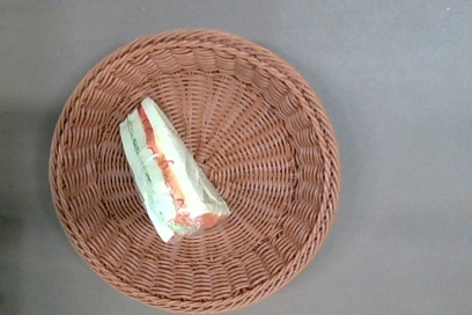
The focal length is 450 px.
Pick the bigger one in real life: the basket at pixel (292, 116) or the sandwich.
basket
In the photo, is the basket at pixel (292, 116) further right or further left than the sandwich?
right
vertically in the picture, does the basket at pixel (292, 116) go down or up to reach the sandwich?
down
